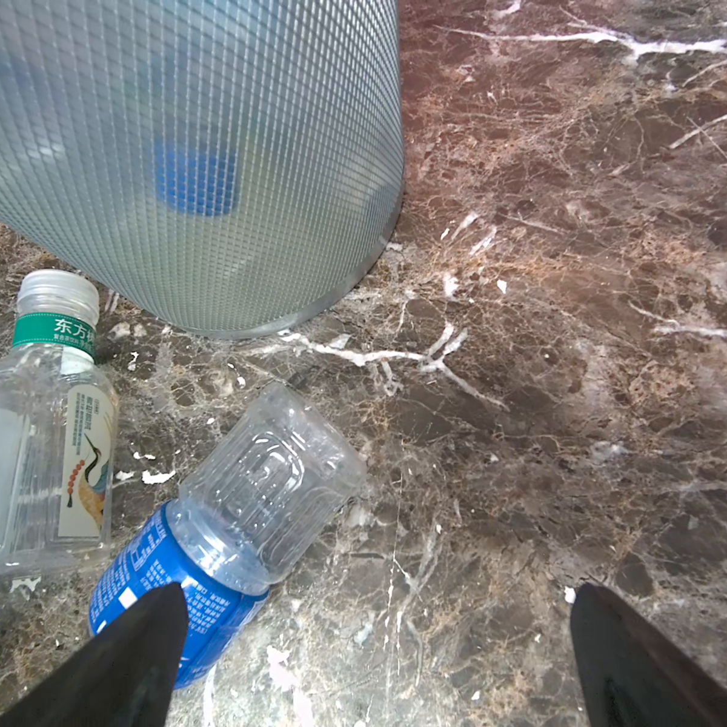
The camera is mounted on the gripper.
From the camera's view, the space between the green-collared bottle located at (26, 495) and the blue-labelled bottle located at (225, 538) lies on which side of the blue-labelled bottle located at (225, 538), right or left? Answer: Left
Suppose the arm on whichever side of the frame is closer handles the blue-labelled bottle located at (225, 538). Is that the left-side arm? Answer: Yes
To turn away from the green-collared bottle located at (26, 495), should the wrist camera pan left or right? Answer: Right
